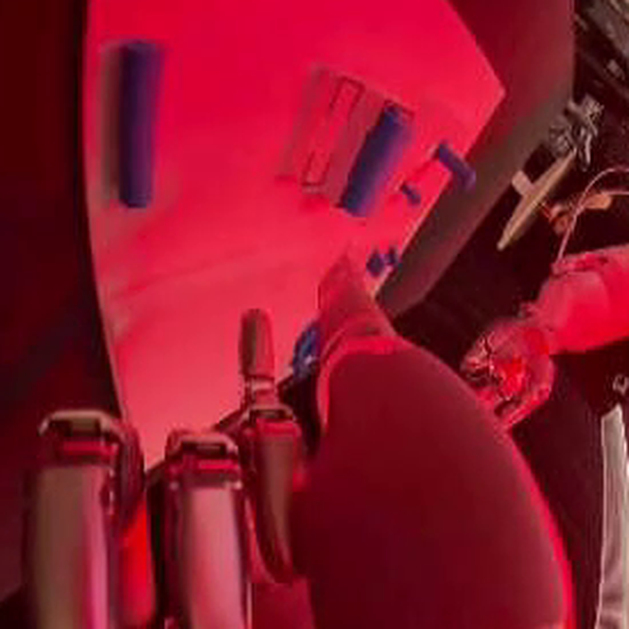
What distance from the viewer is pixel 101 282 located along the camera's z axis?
0.439 feet

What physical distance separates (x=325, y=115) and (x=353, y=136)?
0.087 ft

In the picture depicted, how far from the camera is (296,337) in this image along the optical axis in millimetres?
373

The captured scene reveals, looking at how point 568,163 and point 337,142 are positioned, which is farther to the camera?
point 568,163

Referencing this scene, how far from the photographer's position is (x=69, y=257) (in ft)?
0.379

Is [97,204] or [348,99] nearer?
[97,204]

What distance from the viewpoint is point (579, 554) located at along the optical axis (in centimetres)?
130.2

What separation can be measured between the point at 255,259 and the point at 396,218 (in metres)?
0.186

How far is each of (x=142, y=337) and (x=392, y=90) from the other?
208 millimetres

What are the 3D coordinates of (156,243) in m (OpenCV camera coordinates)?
(-0.081, -0.032, 0.149)

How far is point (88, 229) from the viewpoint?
115 mm

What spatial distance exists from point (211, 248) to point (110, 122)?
0.293 feet

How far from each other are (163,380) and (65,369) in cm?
8.6

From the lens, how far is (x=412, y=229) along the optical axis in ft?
1.312

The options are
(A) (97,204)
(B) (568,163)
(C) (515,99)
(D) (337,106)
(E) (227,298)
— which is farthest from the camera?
(B) (568,163)

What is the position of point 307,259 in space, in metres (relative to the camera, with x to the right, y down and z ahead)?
(-0.006, -0.038, 0.269)

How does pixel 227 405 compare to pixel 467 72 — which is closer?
pixel 467 72

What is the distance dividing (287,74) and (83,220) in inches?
4.18

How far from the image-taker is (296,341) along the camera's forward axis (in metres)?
0.381

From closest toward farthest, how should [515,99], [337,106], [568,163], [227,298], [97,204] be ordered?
1. [97,204]
2. [337,106]
3. [227,298]
4. [515,99]
5. [568,163]

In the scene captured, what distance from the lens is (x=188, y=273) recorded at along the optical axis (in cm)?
18.0

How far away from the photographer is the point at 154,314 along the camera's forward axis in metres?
0.177

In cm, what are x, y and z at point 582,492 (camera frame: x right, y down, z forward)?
(205.6, 96.2, 162.3)
